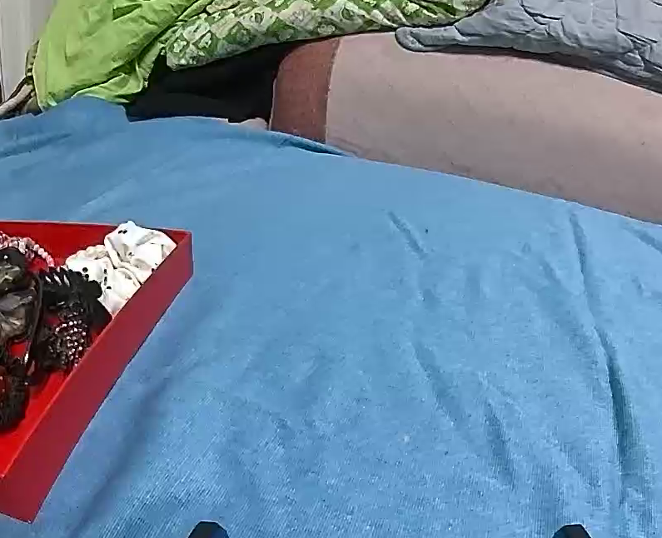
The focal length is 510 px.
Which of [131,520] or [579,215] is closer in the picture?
[131,520]

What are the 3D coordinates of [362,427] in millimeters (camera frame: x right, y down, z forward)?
(16, 83, 258)

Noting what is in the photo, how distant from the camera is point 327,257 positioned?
42.0 cm

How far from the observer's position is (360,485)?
225 millimetres

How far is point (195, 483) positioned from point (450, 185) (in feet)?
1.56

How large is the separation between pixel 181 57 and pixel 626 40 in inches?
25.46

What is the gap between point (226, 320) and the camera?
1.111ft

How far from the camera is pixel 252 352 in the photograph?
0.31 m

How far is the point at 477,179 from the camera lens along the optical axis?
26.46 inches

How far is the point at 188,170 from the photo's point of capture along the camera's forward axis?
592mm

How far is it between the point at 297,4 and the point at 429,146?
286 millimetres

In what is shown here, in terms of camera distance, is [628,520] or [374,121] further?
[374,121]

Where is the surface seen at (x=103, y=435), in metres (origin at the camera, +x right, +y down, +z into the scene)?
(-0.123, 0.081, 0.243)

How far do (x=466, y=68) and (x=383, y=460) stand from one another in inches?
22.42

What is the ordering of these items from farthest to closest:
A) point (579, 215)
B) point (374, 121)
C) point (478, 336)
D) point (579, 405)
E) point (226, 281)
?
point (374, 121) → point (579, 215) → point (226, 281) → point (478, 336) → point (579, 405)

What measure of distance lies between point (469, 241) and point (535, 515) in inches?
11.37

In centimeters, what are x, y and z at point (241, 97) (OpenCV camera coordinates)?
(-14.6, -28.1, 78.7)

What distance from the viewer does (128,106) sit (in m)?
0.78

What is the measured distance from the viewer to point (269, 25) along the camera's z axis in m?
0.69

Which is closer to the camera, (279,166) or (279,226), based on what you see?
(279,226)

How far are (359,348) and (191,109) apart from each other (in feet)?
1.96

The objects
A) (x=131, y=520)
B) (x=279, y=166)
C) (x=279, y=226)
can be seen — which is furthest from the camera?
(x=279, y=166)

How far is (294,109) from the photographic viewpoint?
28.63 inches
